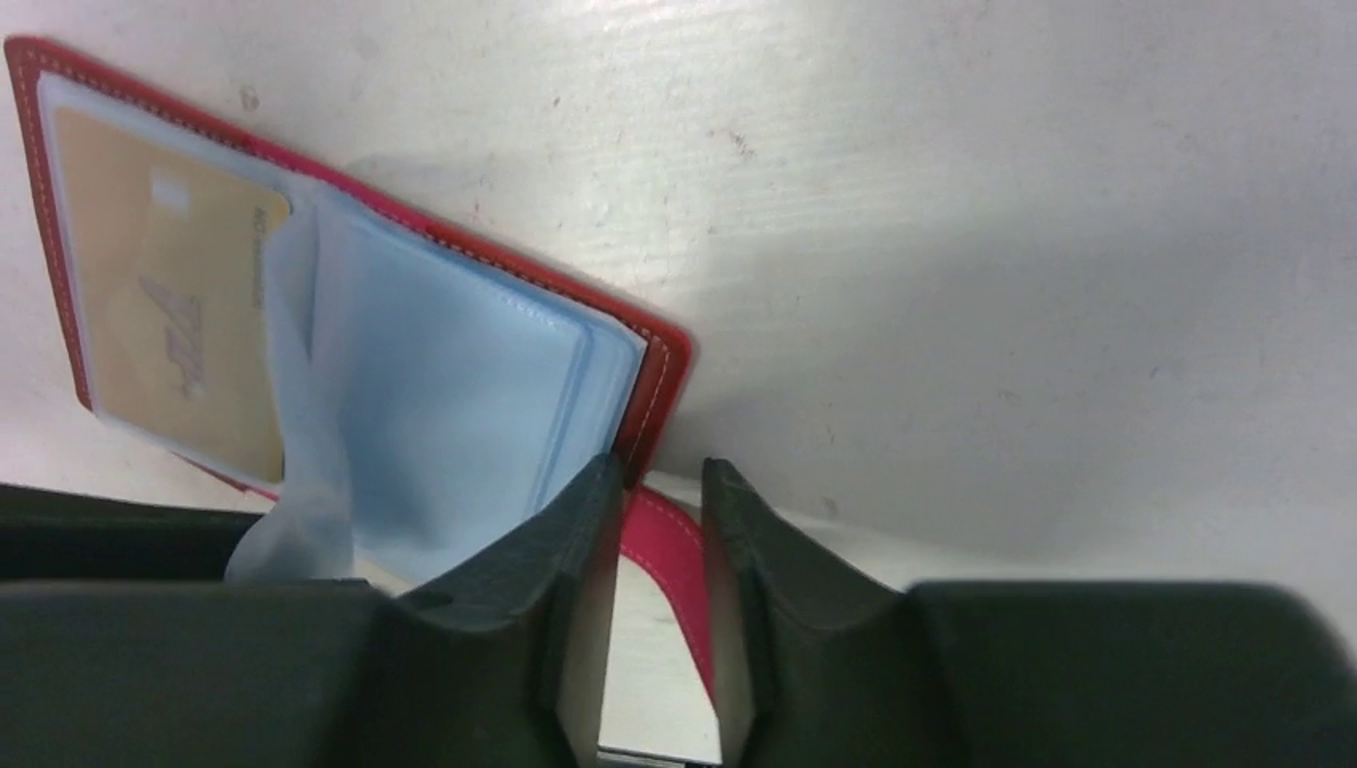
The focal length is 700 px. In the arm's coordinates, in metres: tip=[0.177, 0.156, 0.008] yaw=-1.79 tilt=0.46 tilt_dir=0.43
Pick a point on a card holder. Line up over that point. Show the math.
Card holder: pixel (460, 372)
Where the gripper would land: (664, 457)
Error right in the image ~ -0.045 m
Error up in the image ~ 0.017 m
Image right, in the arm's axes = (cos(yaw), sin(yaw)) = (cos(-1.79), sin(-1.79)) = (-0.217, -0.976)
Image up, in the arm's axes = (-sin(yaw), cos(yaw)) = (0.976, -0.217)
Move = error right * image right + error up * image up = -0.045 * (-0.217, -0.976) + 0.017 * (0.976, -0.217) = (0.026, 0.040) m
Goal = tip + move = (0.177, 0.156) + (0.026, 0.040) = (0.203, 0.196) m
Distance to move = sqrt(0.026**2 + 0.040**2) = 0.048 m
Lined up before moving (within 0.02 m)? 0.048 >= 0.02, so no
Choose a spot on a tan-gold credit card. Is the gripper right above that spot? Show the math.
Tan-gold credit card: pixel (172, 223)
Where the gripper would land: (664, 457)
Error right in the image ~ -0.117 m
Error up in the image ~ 0.044 m
Image right, in the arm's axes = (cos(yaw), sin(yaw)) = (cos(-1.79), sin(-1.79)) = (-0.217, -0.976)
Image up, in the arm's axes = (-sin(yaw), cos(yaw)) = (0.976, -0.217)
Move = error right * image right + error up * image up = -0.117 * (-0.217, -0.976) + 0.044 * (0.976, -0.217) = (0.068, 0.105) m
Goal = tip + move = (0.177, 0.156) + (0.068, 0.105) = (0.245, 0.261) m
Distance to move = sqrt(0.068**2 + 0.105**2) = 0.125 m
Lined up (within 0.02 m)? 0.125 >= 0.02, so no
